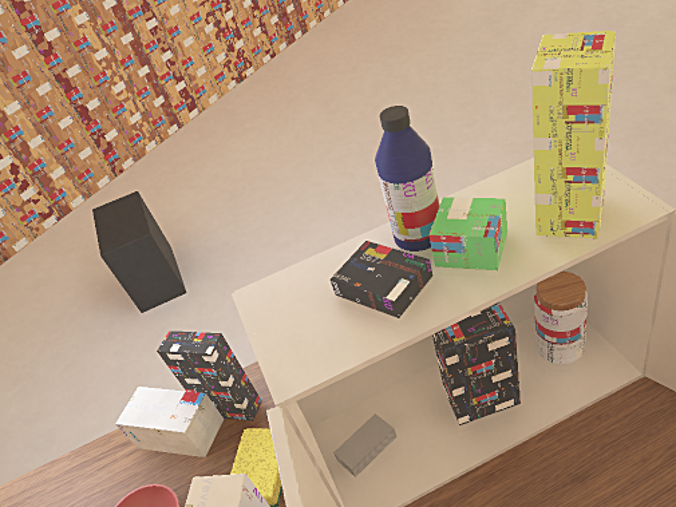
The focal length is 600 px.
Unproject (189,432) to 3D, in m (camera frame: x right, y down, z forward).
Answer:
(-0.219, 0.267, 0.898)

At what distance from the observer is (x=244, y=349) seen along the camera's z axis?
2.341 meters

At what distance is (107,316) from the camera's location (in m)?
2.710

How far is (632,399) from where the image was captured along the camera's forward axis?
2.669 feet

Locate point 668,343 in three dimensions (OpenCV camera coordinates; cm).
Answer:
(44.2, 11.9, 76.0)

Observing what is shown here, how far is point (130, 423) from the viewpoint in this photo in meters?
0.929

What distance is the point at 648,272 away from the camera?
0.722m

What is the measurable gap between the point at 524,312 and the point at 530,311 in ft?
0.044

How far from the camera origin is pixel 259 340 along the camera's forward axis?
2.160 feet

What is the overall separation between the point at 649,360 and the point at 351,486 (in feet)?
1.503

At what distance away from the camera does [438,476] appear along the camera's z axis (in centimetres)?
79.6

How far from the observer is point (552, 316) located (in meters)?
0.813

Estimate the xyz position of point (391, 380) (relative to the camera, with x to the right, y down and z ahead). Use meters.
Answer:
(0.084, 0.199, 0.924)

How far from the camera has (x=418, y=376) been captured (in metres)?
0.934
